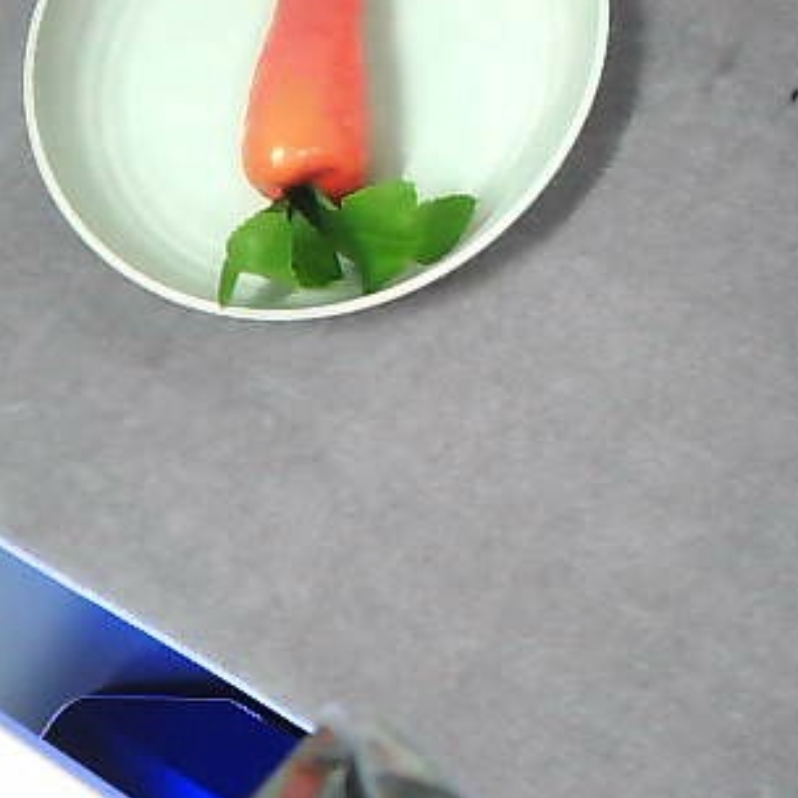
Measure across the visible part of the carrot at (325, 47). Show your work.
Real size ≈ 3.5 cm
Opposite edges: (261, 47), (366, 47)
Apparent size = 366 - 261 = 105 px
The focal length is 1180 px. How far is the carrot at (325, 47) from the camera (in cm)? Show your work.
Depth = focal length * real size / apparent size = 1180 * 3.5 / 105 = 39.3 cm
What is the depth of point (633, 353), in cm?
37.9
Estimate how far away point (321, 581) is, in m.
0.384
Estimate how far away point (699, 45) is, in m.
0.396
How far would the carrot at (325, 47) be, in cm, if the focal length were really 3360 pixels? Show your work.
Depth = focal length * real size / apparent size = 3360 * 3.5 / 105 = 112.0 cm
